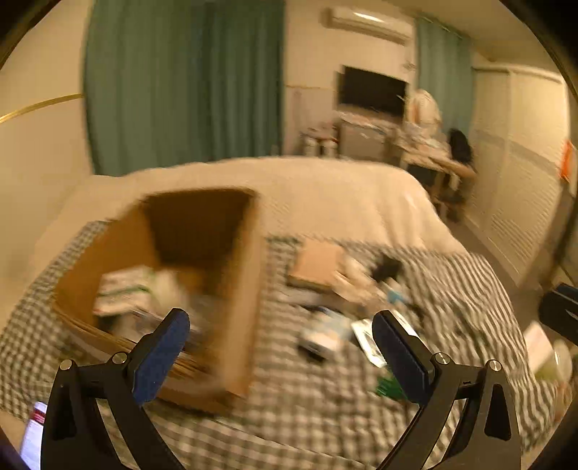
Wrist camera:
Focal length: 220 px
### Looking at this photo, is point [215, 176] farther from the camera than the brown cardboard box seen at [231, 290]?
Yep.

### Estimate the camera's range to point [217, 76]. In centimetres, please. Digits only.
175.7

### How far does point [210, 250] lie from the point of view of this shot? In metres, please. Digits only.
0.391

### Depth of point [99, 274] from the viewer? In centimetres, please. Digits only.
23.7

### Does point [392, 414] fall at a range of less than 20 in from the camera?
Yep.

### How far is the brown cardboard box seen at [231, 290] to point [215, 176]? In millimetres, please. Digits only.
523

